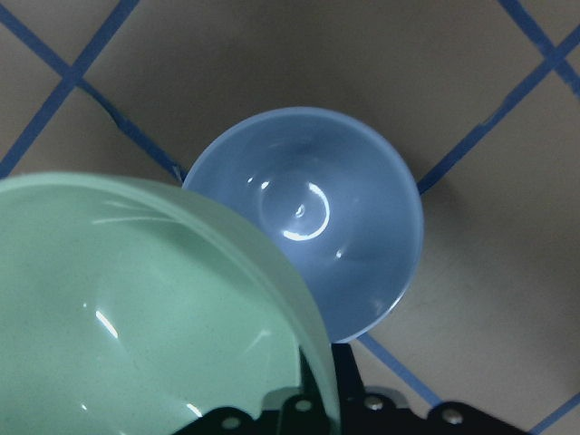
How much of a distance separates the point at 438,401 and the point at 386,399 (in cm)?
28.6

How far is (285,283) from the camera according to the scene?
0.144 metres

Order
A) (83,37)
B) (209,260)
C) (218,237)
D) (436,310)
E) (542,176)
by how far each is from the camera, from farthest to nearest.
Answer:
(436,310) > (542,176) > (83,37) > (209,260) > (218,237)

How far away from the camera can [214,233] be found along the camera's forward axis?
0.137 metres

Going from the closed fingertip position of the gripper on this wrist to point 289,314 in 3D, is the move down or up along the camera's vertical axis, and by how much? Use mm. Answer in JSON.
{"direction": "up", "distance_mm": 27}

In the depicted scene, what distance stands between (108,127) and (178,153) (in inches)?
2.09

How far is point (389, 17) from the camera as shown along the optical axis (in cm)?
28.4

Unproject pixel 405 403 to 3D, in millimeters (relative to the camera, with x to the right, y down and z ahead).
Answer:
(31, 50, 114)

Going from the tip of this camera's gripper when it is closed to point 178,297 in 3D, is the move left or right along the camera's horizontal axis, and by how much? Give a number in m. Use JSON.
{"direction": "left", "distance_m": 0.058}

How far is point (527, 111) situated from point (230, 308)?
25.9 centimetres

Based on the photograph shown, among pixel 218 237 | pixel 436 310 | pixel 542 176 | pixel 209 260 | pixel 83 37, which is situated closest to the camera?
pixel 218 237

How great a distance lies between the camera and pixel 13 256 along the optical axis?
148 mm

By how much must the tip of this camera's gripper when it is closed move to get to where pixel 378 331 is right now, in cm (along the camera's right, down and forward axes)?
(5.8, 3.5, 18.6)

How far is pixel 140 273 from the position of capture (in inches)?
6.54

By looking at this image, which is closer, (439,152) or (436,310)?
(439,152)

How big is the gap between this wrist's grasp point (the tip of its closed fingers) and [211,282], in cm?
5.5

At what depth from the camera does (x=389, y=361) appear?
0.354 meters

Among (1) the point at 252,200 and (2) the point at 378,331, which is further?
(2) the point at 378,331

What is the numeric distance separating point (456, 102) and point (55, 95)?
0.932ft

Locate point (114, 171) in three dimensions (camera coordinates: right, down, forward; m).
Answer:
(-0.132, -0.035, 0.311)

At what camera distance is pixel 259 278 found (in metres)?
0.135

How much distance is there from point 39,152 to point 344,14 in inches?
9.43

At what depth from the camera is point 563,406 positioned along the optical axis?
365 millimetres

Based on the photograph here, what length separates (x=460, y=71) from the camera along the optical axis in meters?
0.293

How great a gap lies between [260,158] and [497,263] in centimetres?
20.3

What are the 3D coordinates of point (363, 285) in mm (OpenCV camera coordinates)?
(48, 45, 285)

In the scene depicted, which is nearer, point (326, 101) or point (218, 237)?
point (218, 237)
